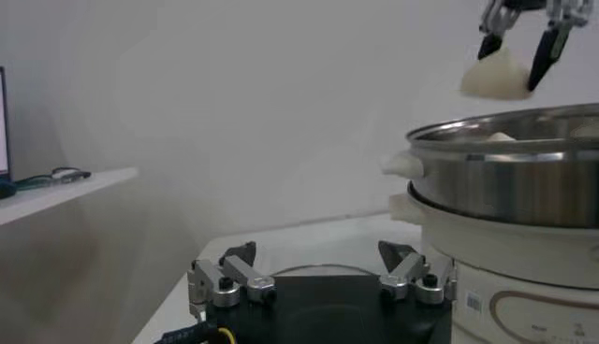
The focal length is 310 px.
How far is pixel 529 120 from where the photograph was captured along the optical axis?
459mm

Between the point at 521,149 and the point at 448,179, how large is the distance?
2.94 inches

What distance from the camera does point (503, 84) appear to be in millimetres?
336

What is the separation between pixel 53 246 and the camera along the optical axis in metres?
0.788

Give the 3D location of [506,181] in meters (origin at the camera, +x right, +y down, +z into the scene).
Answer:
(0.173, 0.006, 0.259)

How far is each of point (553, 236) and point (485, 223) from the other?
0.049m

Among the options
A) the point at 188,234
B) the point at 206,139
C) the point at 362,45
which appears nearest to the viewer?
the point at 362,45

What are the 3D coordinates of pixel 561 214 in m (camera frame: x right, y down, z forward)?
(0.203, 0.031, 0.239)

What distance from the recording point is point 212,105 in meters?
0.709

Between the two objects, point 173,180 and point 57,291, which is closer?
point 173,180

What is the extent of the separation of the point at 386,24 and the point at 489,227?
0.535 meters

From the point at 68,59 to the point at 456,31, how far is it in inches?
34.28

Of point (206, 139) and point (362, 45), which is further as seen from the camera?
point (206, 139)

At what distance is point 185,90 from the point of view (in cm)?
70.4

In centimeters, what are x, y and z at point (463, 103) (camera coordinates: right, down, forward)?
(36.5, -16.2, 69.1)

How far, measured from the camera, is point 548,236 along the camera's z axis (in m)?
0.248

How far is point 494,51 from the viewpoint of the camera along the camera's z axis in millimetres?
370

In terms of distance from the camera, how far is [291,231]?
2.376 ft

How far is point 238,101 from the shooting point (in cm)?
70.6

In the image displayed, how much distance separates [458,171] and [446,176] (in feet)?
0.052

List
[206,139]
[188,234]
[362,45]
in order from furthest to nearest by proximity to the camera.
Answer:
1. [188,234]
2. [206,139]
3. [362,45]

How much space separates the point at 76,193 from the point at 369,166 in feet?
1.879

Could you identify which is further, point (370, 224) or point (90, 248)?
point (90, 248)
